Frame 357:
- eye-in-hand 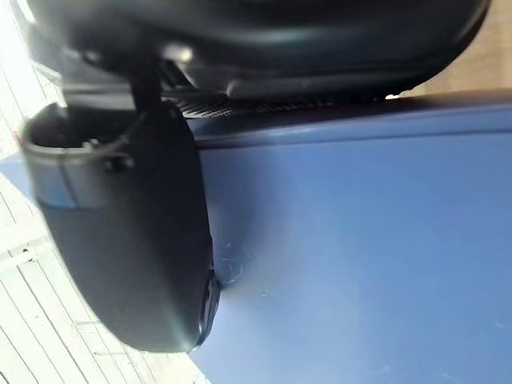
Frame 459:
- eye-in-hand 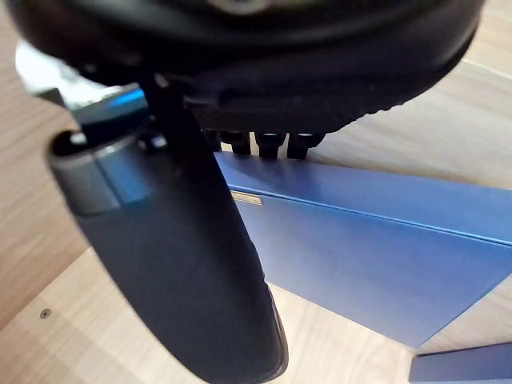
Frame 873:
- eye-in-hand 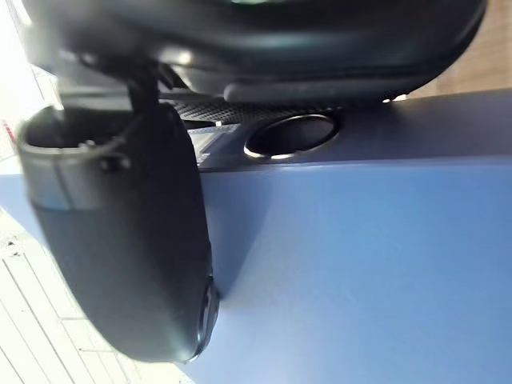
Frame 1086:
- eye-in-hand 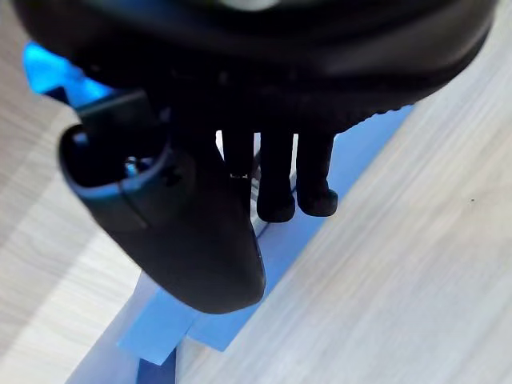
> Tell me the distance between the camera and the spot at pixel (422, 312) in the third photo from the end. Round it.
~6 inches.
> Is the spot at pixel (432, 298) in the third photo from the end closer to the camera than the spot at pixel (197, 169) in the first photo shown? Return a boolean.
False
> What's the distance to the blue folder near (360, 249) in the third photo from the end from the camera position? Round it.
~5 inches.
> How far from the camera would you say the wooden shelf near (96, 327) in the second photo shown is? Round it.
~13 inches.
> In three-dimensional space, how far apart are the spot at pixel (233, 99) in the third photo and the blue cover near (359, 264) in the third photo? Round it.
~2 inches.
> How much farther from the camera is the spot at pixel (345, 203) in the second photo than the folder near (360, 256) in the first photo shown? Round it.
2 inches.
